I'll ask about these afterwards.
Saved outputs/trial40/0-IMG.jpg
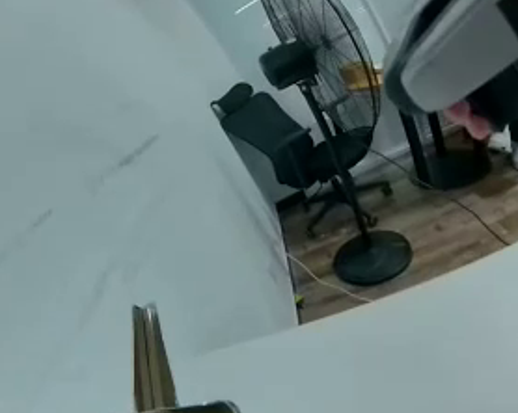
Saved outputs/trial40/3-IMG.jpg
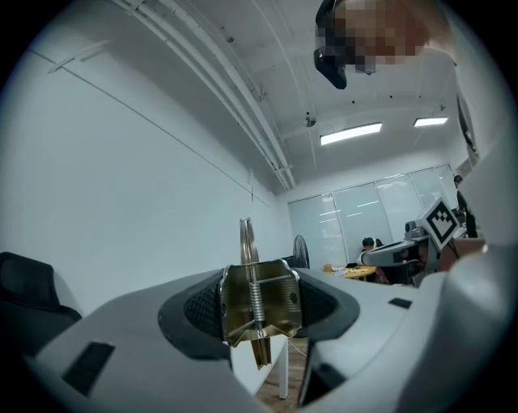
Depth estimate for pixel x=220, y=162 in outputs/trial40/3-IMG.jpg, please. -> 1.234 meters
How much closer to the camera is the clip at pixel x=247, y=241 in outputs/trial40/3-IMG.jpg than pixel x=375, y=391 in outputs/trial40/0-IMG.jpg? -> 0.131 meters
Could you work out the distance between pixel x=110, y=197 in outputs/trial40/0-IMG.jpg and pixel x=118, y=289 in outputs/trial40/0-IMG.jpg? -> 0.157 meters
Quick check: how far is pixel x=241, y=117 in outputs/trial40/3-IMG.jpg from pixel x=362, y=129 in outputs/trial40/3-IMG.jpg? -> 1.812 meters
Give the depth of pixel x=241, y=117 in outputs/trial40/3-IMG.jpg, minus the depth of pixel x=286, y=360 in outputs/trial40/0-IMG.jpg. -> 0.843 meters
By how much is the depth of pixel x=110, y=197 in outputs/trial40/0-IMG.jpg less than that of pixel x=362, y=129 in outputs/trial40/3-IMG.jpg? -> 0.962 meters
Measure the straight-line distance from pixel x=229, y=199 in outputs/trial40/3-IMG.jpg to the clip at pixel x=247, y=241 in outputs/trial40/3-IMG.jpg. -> 1.171 meters
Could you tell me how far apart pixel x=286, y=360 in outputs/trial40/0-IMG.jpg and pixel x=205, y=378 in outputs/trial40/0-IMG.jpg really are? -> 0.123 meters
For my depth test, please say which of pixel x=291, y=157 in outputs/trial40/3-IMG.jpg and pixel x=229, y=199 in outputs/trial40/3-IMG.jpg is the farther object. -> pixel x=291, y=157 in outputs/trial40/3-IMG.jpg
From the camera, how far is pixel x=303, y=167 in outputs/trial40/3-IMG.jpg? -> 2.862 meters
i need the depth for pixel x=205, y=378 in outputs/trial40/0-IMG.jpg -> 0.348 meters
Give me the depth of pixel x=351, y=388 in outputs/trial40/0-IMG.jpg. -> 0.265 meters
